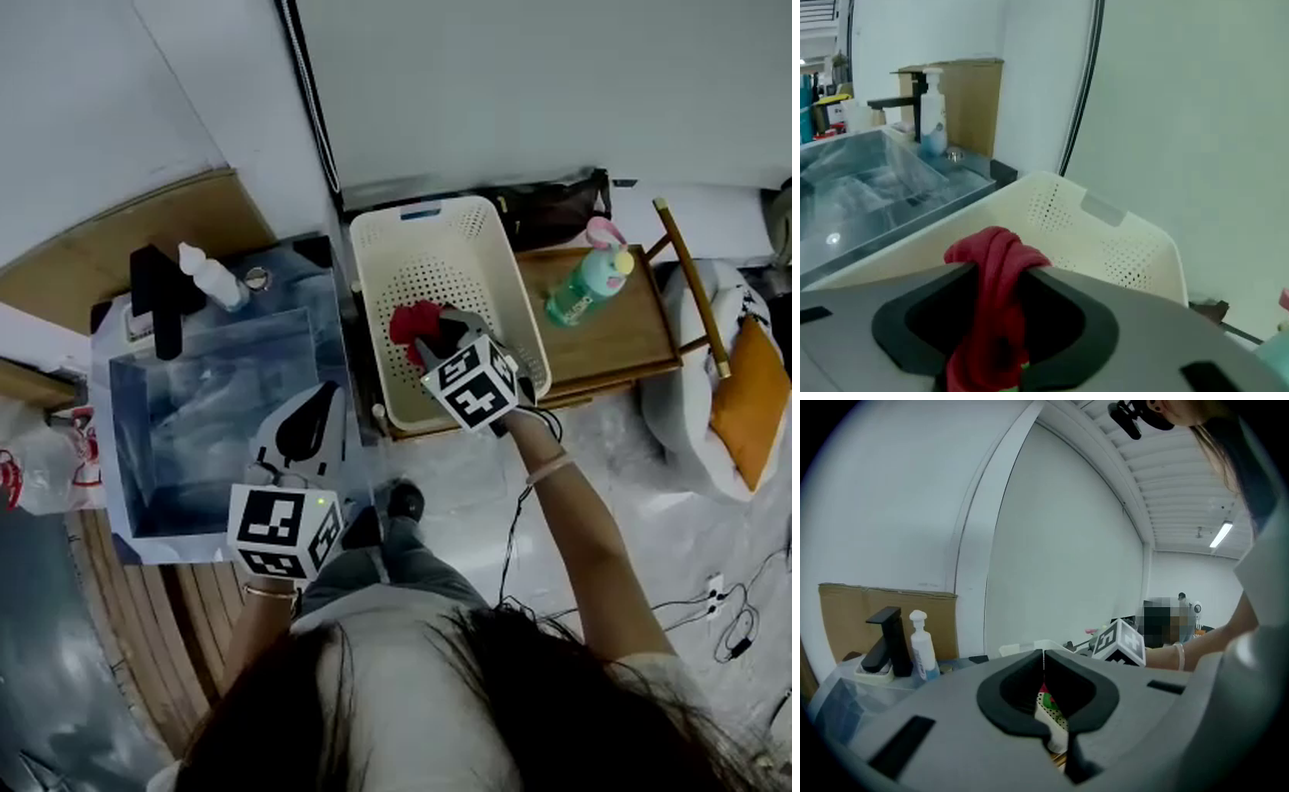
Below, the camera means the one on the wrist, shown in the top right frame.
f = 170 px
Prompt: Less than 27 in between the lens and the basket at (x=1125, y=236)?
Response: Yes

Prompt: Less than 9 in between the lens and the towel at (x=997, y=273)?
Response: Yes

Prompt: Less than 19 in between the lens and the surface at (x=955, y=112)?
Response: Yes

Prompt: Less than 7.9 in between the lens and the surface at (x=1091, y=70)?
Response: No

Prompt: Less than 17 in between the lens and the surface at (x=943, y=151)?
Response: Yes

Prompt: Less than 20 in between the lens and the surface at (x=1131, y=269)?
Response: Yes

